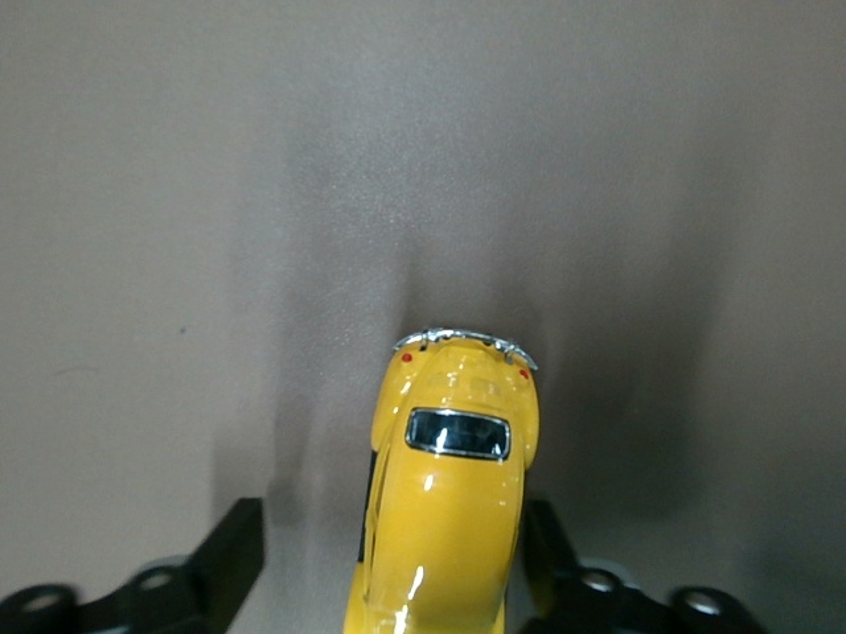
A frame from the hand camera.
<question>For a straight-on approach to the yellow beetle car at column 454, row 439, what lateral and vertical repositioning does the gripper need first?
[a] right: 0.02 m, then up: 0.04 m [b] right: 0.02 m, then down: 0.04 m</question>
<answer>a</answer>
